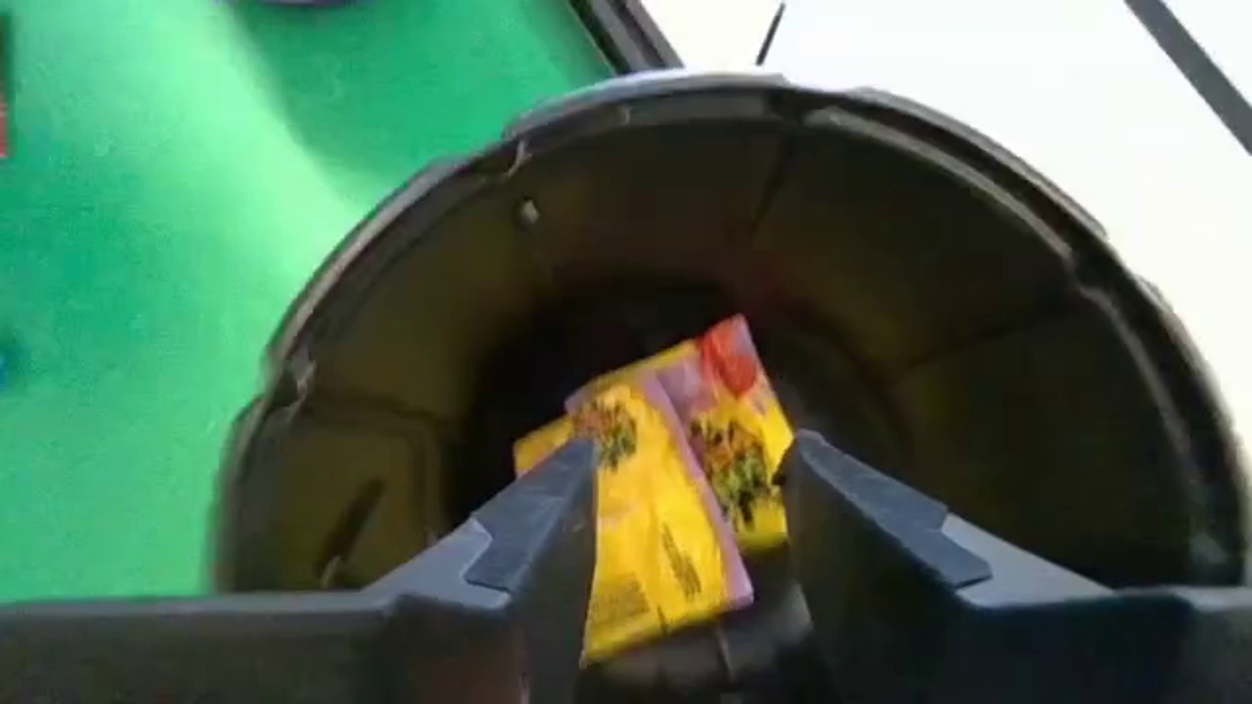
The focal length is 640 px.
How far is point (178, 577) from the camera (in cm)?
22.6
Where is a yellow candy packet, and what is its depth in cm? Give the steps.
Location: (671, 575)
Endpoints: (584, 401), (669, 628)
Size in the image = sqrt((669 - 584)^2 + (628 - 401)^2) = 242 px
Physical size: about 8.0 cm
Distance = focal length * physical size / size in the image = 640 * 8.0 / 242 = 21.2 cm
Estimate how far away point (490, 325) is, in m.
0.17
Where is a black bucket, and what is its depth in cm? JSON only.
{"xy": [679, 202], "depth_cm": 15.9}
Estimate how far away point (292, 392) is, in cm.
11.0
